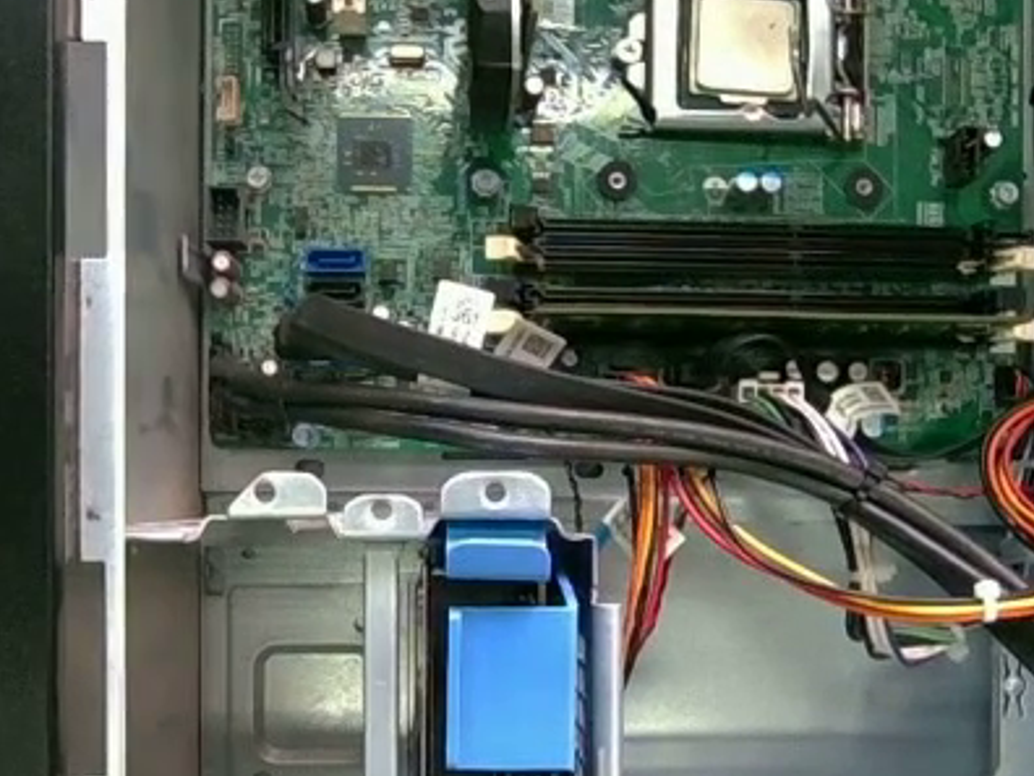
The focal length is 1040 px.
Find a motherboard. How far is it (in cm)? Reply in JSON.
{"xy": [703, 121], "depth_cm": 30.4}
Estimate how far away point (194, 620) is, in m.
0.307
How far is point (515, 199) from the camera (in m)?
0.306
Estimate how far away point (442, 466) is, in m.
0.315
